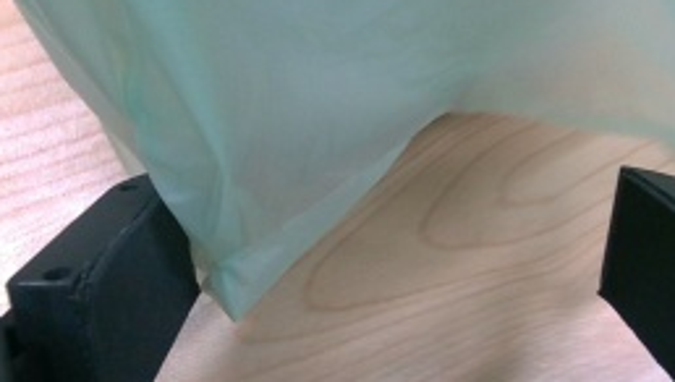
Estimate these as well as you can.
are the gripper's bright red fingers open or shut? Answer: they're open, but they're black rather than red.
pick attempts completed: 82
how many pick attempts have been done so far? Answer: 82 pick attempts
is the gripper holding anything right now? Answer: no, its jaws are wide open, though some thin green plastic hangs right up against the left one.
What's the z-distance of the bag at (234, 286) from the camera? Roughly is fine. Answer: 104 mm.
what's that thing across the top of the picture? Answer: it's a sheet of thin, see-through pale green plastic, and it looks like part of a bag.
